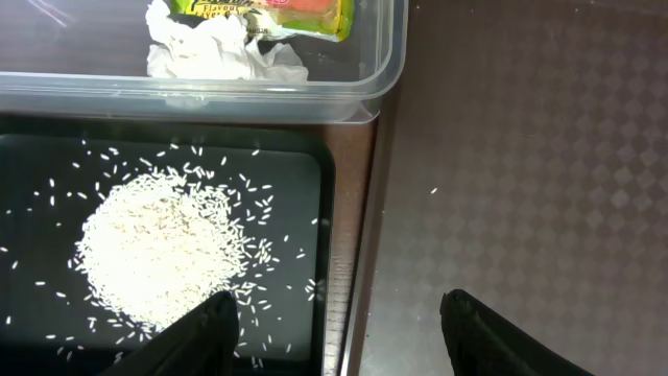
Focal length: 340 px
How far ahead of the fingertips is the black tray near column 40, row 141, measured along the gripper's pointing direction? A rough figure will do. Use a full sentence.

Looking down the gripper's axis, the fingertips are behind the black tray near column 40, row 141 by 17 cm.

Which way is the black tray near column 40, row 141 from the fingertips, left or right, and how far? A rough figure will do. Use a full sentence.

In the left-right direction, the black tray near column 40, row 141 is displaced from the claw by 22 cm left.

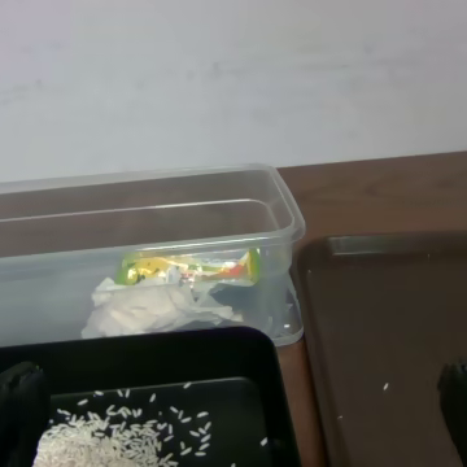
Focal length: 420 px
How far ahead of the fingertips is the black tray near column 219, row 358, measured along the gripper's pointing direction? A rough figure will do. Use a full sentence.

Looking down the gripper's axis, the fingertips are behind the black tray near column 219, row 358 by 16 cm.

